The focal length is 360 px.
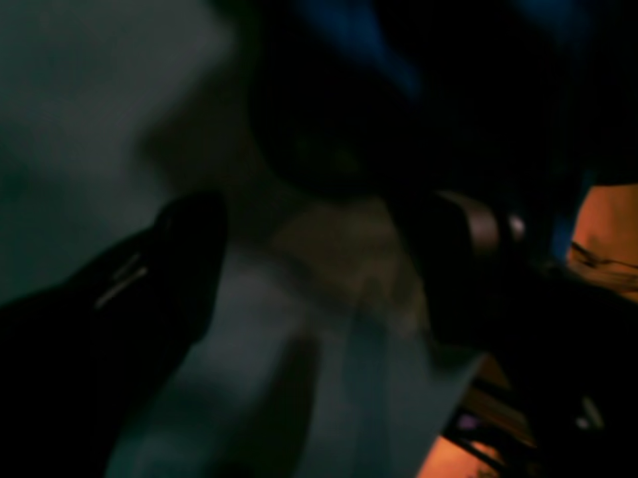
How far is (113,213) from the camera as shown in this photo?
107 millimetres

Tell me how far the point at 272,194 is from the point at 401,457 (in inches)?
6.09

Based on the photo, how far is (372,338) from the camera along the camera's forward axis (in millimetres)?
167

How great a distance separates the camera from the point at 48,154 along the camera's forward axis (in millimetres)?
98

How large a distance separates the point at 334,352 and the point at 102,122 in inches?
4.66

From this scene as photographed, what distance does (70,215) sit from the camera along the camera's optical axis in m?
0.10

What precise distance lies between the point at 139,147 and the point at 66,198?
0.079 feet

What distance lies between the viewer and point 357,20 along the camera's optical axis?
0.14 meters

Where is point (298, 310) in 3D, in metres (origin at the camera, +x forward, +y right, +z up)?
(0.144, -0.008, -0.029)

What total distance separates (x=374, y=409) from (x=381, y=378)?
1.5 cm

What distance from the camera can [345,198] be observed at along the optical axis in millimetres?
150

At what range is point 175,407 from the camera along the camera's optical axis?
122 millimetres

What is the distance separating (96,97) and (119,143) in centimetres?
1.3

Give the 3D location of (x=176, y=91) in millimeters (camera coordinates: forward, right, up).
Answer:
(113, -44, 45)

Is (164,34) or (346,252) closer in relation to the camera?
(164,34)

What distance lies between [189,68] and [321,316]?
0.333 feet

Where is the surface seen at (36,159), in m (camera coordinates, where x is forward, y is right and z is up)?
(0.097, -0.074, 0.021)

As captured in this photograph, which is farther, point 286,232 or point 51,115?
point 286,232

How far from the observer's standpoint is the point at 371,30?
0.15m

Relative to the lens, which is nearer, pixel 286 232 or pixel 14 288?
pixel 14 288

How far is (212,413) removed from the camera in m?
0.13
